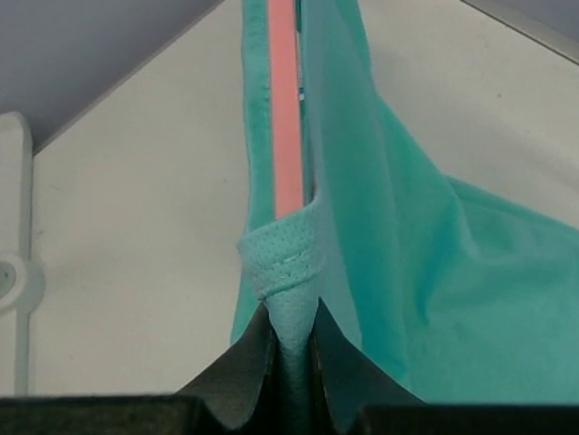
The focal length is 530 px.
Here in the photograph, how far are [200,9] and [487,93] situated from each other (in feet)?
1.149

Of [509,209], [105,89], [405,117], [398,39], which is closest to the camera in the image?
[509,209]

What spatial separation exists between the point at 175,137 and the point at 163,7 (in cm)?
17.6

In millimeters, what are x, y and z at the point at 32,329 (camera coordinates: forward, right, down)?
(455, -224, 98)

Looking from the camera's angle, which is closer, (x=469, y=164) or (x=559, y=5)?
(x=469, y=164)

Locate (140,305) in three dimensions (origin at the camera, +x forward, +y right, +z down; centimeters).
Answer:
(45.3, -12.9, 7.6)

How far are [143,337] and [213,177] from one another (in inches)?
6.26

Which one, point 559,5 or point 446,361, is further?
point 559,5

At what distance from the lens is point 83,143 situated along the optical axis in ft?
1.780

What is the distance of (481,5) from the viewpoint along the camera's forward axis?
54.1cm

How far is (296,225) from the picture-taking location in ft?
0.364

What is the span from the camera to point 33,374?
1.432 ft

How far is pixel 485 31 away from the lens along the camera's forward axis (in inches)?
20.68

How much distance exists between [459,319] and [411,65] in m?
0.259

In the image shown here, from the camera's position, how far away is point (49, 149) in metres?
0.546

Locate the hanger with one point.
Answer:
[285, 67]

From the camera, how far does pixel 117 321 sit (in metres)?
0.450

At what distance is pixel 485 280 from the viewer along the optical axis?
40.8 cm

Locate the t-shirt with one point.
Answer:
(397,240)
